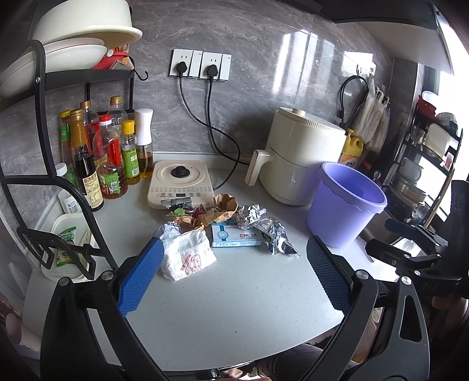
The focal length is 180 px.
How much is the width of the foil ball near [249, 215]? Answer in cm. 5.5
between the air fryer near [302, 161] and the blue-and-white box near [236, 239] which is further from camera air fryer
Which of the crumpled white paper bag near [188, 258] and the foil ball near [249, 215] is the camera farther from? foil ball
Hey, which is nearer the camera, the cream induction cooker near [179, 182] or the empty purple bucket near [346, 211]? empty purple bucket
